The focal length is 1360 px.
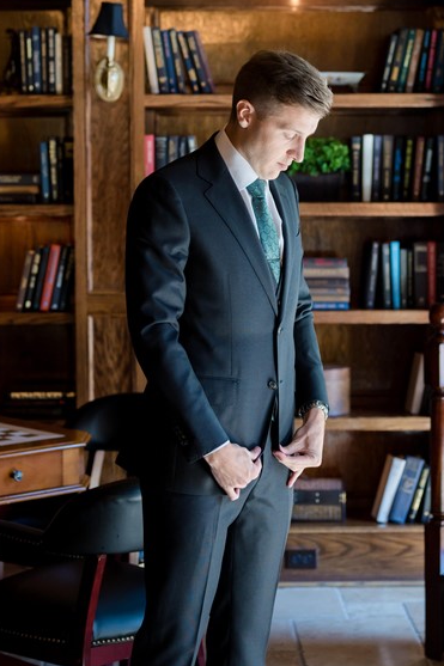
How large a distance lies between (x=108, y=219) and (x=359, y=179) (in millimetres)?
1033

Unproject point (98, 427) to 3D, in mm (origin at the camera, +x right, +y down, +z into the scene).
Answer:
(-406, 311, 4514)

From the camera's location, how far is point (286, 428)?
296 cm

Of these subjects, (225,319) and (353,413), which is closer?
(225,319)

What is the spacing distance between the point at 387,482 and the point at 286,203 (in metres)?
2.69

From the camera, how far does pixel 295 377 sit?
3.10 meters

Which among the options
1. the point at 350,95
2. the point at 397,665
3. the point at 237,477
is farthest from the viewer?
the point at 350,95

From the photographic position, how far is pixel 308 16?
5747 millimetres

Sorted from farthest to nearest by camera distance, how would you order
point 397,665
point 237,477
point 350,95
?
1. point 350,95
2. point 397,665
3. point 237,477

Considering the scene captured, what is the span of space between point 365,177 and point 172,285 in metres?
2.87

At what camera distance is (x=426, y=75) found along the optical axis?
548cm

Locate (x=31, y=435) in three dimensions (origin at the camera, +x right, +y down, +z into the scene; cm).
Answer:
(-57, 31, 412)

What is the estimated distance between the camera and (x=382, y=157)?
18.1 feet

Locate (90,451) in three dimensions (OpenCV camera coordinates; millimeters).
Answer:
(-452, 407, 4709)

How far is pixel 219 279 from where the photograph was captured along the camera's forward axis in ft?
9.31

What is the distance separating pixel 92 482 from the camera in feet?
17.3

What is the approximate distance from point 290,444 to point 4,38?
331 centimetres

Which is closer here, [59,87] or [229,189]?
[229,189]

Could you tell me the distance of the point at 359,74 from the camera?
214 inches

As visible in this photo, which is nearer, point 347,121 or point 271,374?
point 271,374

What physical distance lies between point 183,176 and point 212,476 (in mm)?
624

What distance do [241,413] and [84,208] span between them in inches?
105

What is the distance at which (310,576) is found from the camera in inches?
212
